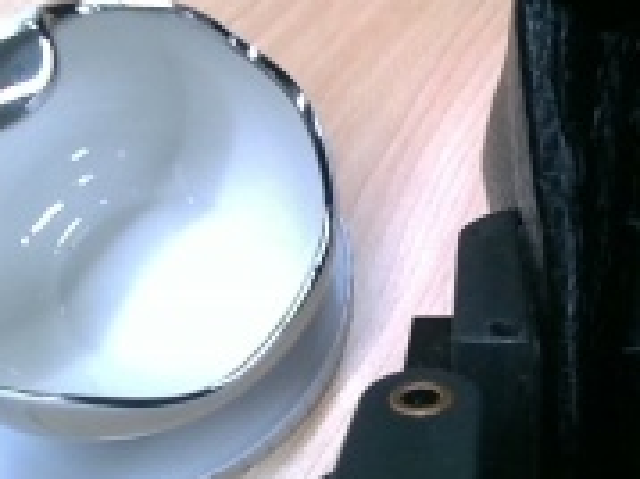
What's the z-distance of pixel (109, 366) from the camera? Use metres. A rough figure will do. approximately 0.30 m
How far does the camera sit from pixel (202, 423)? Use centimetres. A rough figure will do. approximately 29 cm
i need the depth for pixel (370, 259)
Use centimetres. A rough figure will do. approximately 33 cm
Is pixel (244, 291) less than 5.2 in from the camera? nope
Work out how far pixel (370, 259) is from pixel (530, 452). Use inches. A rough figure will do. approximately 10 in
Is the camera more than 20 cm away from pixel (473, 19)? yep
